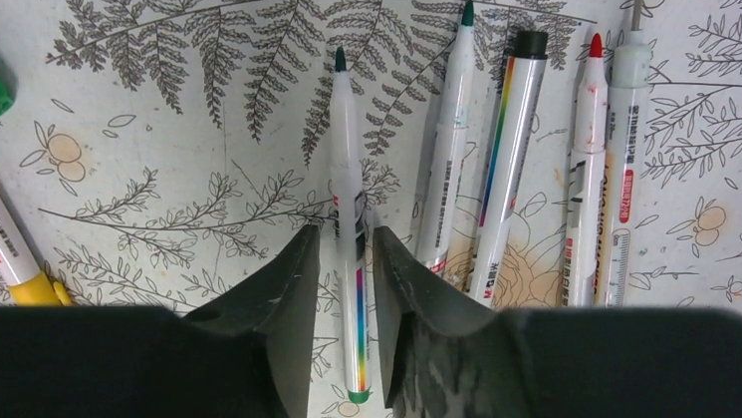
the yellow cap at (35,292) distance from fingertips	4.3 inches
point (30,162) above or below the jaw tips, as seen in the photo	above
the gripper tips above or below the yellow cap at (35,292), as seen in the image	above
